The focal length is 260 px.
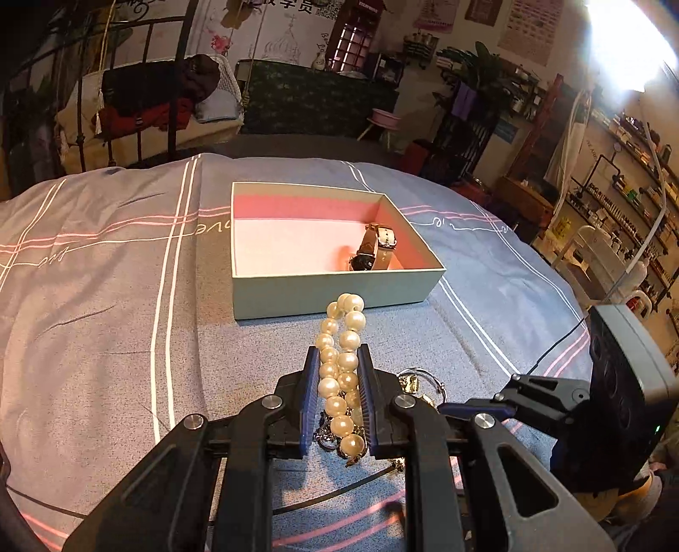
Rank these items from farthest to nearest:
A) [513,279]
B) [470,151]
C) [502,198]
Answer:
[470,151] → [502,198] → [513,279]

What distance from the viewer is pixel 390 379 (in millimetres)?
94

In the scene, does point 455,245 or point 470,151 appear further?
point 470,151

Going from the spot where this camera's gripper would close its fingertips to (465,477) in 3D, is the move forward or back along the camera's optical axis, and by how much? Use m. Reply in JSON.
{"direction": "back", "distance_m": 0.075}

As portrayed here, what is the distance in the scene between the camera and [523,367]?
22.7cm

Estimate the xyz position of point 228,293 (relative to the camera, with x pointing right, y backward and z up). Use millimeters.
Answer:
(-98, -217, -6)

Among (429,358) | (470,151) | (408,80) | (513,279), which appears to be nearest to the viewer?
(429,358)

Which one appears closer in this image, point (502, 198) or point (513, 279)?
point (513, 279)

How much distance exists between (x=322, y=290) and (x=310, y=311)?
26 mm

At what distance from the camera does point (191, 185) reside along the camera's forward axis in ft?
1.076

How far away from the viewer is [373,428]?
0.072 meters

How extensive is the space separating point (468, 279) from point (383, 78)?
128.24 inches

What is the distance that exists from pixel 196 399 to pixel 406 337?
183 mm

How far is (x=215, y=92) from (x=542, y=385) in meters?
1.835

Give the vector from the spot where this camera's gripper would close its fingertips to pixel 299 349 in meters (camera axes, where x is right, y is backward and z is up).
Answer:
(-0.030, -0.064, -0.014)

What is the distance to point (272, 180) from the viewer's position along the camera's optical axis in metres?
0.382

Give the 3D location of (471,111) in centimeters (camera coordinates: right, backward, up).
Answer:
(104.8, -152.2, 138.4)

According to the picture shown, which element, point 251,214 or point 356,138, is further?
point 356,138

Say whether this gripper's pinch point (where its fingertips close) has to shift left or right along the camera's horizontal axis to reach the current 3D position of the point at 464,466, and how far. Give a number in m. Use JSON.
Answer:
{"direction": "right", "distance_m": 0.039}

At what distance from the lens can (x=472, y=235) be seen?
0.452 meters

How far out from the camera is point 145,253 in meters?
0.226

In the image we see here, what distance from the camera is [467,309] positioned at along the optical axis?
0.287 meters

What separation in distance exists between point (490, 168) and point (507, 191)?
2.275 ft

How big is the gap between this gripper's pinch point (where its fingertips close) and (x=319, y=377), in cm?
2.1

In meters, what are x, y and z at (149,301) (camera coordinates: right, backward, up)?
(-0.172, -0.190, -0.014)

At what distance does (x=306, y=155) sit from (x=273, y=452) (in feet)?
6.998

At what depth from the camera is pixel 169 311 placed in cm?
19.0
